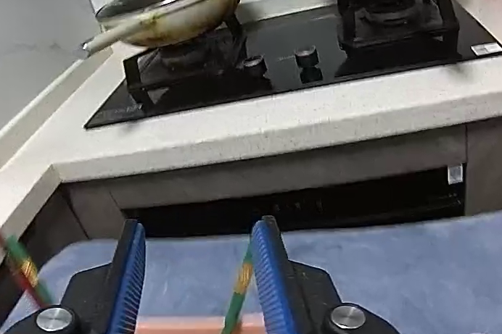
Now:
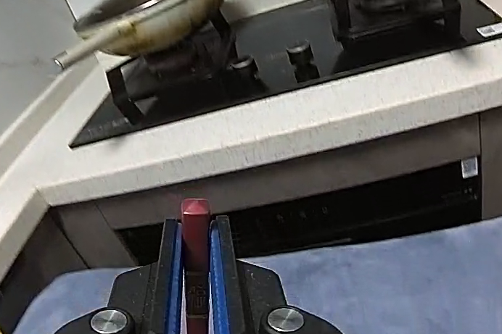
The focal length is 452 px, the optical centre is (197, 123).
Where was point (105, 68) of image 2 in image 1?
[122, 57]
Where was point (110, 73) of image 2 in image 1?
[127, 62]
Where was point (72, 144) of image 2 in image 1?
[87, 125]
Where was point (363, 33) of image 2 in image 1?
[367, 43]
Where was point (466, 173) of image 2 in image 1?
[451, 179]
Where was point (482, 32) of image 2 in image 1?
[475, 50]
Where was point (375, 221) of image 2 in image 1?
[364, 217]
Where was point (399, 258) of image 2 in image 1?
[383, 244]
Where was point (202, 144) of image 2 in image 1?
[211, 133]
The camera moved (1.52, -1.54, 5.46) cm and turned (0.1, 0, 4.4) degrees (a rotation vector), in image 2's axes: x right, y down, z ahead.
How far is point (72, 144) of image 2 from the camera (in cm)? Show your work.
In image 1: (87, 125)
Lens distortion: small
Without the rotation = (87, 125) rotated by (-0.1, 0, -4.4) degrees = (88, 134)
Parallax in x = 88 - 72 = 16 px
Pixels from centre = 88 - 197 = -109 px
Depth = (focal length · move right - pixels from centre · move ahead) / parallax = (452 · 1.52 - (-109) · 5.46) / 16 = (687.04 - (-595.14)) / 16 = 1282.18 / 16 = 80.1 cm
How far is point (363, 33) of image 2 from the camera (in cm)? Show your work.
In image 1: (367, 43)
Lens distortion: too large to triangulate
Depth by eye ≈ 70.3 cm
